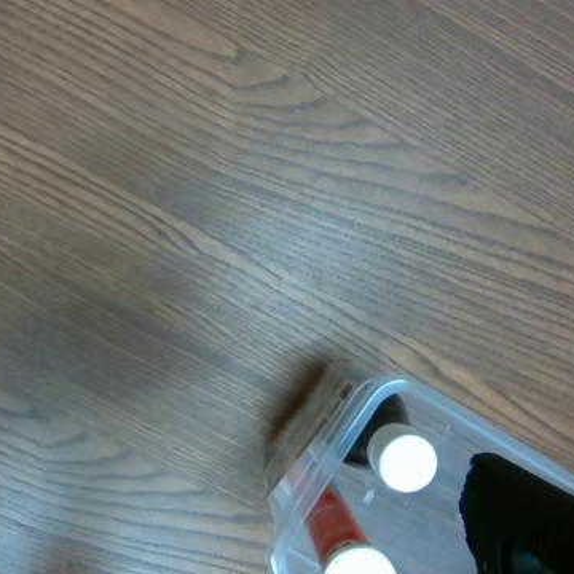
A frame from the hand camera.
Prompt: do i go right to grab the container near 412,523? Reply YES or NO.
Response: YES

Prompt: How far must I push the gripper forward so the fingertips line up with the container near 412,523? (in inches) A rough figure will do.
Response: around 8 inches

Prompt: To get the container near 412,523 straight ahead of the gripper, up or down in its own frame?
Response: down

